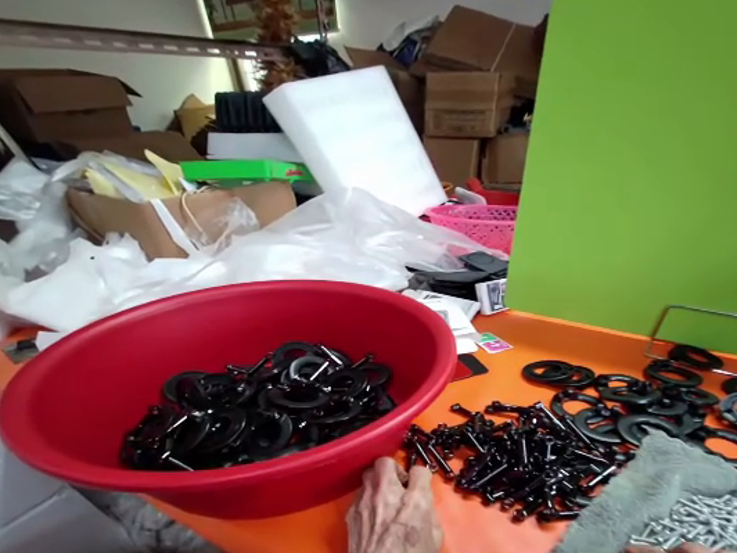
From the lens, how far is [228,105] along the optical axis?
98.4cm

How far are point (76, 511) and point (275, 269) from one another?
0.588 metres

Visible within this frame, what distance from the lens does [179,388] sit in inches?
16.72

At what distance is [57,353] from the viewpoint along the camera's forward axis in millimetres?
391

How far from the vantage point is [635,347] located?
0.543m

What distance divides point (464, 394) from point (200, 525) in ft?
0.990

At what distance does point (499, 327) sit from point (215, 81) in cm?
416.1

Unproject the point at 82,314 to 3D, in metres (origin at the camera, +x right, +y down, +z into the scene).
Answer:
(-0.408, 0.075, 0.656)

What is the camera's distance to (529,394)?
1.448 feet

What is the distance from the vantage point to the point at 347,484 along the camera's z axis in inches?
12.18

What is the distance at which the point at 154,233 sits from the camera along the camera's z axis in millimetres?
732

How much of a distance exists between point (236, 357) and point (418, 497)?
337 millimetres

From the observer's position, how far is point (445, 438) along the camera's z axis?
0.363m

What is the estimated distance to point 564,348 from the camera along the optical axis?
549 mm

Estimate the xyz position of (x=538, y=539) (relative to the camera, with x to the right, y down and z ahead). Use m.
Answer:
(0.128, 0.257, 0.265)

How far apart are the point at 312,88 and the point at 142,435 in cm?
74.3

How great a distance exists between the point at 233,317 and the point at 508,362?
338mm

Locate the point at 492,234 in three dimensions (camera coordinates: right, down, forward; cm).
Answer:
(23.0, -9.8, 82.3)
